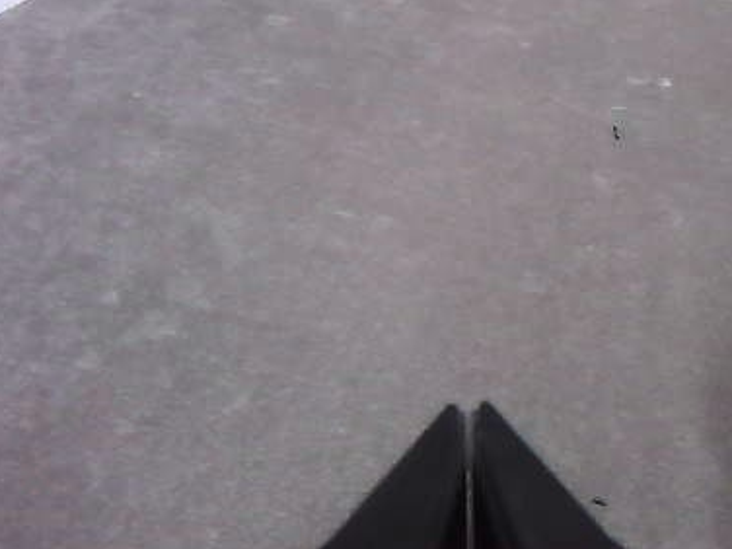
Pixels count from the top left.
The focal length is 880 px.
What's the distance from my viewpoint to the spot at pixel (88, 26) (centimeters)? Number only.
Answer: 52.4
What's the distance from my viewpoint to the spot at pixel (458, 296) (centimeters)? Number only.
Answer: 34.8
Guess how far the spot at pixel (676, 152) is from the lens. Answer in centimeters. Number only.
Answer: 45.8
